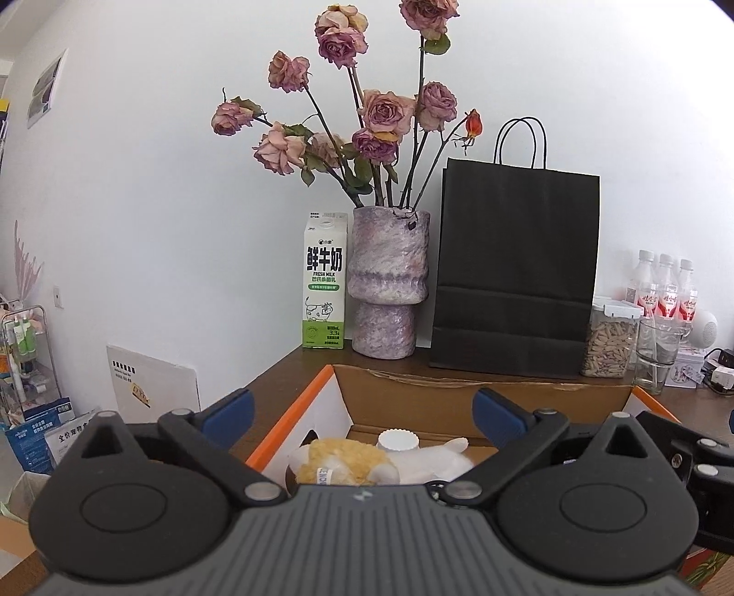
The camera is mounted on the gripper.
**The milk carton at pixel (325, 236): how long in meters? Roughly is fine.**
About 0.23 m

